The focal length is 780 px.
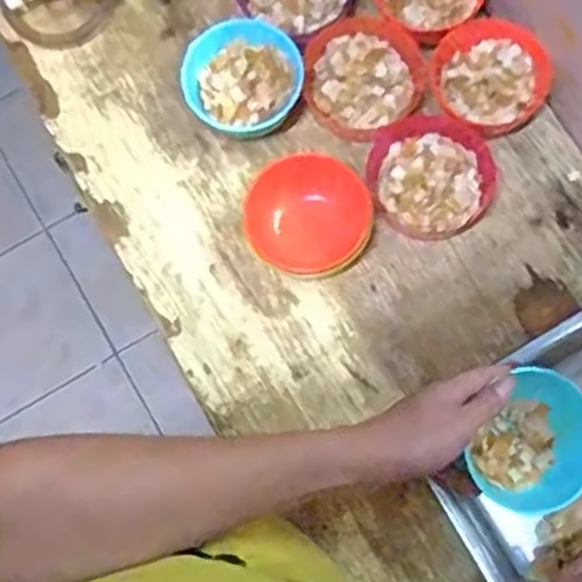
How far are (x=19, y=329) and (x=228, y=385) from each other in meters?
0.980

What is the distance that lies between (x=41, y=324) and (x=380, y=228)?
1.016 metres

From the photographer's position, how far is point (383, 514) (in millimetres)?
676

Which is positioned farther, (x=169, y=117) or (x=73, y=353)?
(x=73, y=353)

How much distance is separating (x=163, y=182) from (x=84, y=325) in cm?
84.5

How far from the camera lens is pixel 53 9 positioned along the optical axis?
83.7 centimetres

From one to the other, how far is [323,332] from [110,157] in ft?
0.908

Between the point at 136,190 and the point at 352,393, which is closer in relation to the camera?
the point at 352,393

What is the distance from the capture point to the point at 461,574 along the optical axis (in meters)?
0.669

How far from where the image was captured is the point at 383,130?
750 millimetres

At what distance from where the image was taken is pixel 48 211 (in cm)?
158.9

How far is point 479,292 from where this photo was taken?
2.415 ft

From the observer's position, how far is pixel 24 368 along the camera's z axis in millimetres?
1564

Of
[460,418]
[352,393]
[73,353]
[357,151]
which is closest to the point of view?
[460,418]

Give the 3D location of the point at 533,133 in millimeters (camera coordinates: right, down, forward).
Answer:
(240, -155, 764)

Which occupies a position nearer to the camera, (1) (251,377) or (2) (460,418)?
(2) (460,418)

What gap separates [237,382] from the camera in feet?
2.375

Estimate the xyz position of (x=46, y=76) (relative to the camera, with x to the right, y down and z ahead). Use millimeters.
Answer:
(-244, -214, 826)

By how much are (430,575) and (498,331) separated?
23.4cm

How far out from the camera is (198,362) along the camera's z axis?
0.734 m

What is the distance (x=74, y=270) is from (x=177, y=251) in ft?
2.834

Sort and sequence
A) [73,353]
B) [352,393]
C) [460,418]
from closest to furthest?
1. [460,418]
2. [352,393]
3. [73,353]

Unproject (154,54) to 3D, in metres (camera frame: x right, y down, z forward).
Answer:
(-0.137, -0.239, 0.830)
